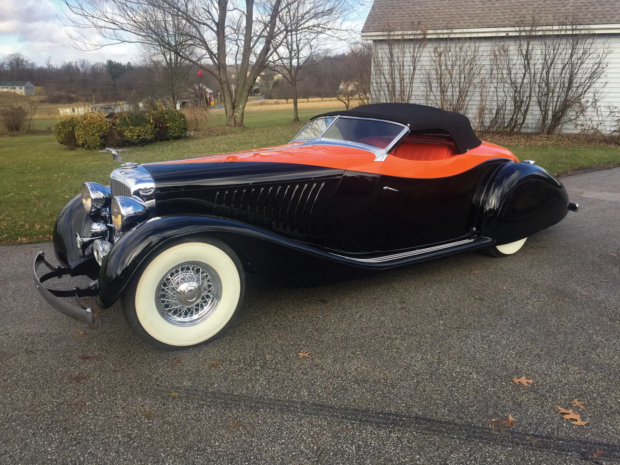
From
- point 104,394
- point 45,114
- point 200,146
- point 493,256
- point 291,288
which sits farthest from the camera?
point 45,114

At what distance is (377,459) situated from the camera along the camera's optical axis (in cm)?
203

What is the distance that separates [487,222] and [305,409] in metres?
2.82

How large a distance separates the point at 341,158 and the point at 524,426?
224cm

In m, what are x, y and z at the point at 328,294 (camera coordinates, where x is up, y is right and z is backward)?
(-0.57, 0.17, -3.84)

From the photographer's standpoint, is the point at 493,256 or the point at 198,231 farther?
the point at 493,256

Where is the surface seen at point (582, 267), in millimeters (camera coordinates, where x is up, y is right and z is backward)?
(-363, 2791, -4316)

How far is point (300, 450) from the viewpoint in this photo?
82.0 inches

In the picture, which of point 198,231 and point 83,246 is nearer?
point 198,231

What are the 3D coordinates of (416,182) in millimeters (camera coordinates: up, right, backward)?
(437, 941, -3711)

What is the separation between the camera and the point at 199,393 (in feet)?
8.21

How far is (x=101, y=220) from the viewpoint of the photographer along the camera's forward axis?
3.57 m

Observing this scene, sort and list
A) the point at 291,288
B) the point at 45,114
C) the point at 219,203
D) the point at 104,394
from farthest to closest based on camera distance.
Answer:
the point at 45,114
the point at 291,288
the point at 219,203
the point at 104,394

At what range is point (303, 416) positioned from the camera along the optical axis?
2.32m

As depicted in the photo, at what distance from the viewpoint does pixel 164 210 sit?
3.08 m

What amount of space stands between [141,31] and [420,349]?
1895cm

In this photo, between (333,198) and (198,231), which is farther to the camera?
(333,198)

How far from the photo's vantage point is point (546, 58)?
13445 millimetres

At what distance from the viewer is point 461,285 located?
399 cm

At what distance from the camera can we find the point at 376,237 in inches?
145

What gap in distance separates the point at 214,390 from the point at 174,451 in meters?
0.48

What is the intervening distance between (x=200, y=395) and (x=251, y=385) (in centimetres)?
30

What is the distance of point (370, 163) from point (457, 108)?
12.1 metres
